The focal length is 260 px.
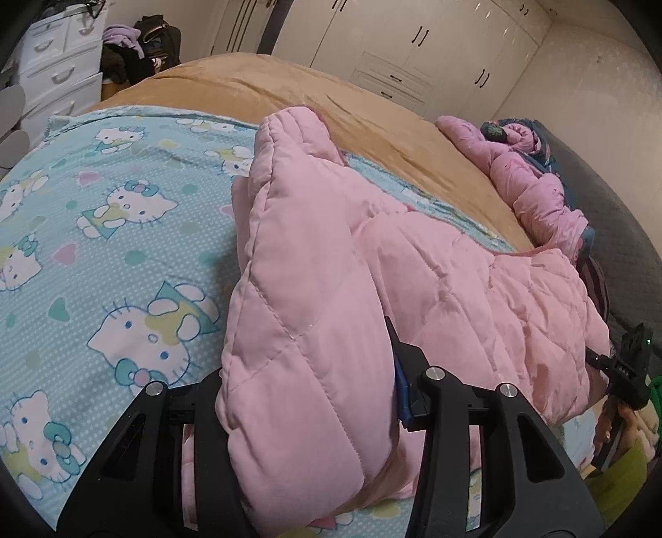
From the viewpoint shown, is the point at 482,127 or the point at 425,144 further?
the point at 482,127

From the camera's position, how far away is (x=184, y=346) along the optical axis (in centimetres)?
16.9

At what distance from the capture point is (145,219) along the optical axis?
0.22 meters

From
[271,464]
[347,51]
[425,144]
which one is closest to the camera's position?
[271,464]

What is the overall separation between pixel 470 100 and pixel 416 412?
2969 mm

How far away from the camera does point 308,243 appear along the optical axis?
0.09m

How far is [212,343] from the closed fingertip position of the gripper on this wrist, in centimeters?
11.1

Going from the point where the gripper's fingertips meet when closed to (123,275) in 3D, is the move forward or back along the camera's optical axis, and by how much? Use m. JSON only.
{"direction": "forward", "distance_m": 0.045}

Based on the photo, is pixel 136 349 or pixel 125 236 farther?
pixel 125 236

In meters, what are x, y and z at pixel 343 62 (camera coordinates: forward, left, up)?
(1.810, -0.115, 1.856)

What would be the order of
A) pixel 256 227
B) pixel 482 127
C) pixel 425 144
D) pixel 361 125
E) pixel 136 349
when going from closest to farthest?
1. pixel 256 227
2. pixel 136 349
3. pixel 361 125
4. pixel 425 144
5. pixel 482 127

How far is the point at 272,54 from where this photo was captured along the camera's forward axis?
171.7 cm

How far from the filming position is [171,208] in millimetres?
245

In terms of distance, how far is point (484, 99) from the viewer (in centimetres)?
192.5

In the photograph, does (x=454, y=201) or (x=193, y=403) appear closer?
(x=193, y=403)

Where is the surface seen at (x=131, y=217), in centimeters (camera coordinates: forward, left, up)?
(21.2, 21.7, 5.1)

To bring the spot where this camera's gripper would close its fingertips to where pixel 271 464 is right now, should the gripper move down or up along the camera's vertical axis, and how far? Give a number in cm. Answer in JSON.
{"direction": "down", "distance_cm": 2.3}

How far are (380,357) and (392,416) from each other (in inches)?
0.94

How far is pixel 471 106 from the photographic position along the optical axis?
2.02 m

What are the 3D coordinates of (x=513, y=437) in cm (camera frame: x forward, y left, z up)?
(4.4, -5.0, -4.7)

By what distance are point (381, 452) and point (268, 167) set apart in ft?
0.42

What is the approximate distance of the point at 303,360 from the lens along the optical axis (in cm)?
7.3

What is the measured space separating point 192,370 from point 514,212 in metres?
1.28

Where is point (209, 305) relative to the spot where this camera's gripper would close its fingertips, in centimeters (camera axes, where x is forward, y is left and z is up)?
(7.0, 10.4, -0.1)

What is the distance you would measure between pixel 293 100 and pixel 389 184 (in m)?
0.41

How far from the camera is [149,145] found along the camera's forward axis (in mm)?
280
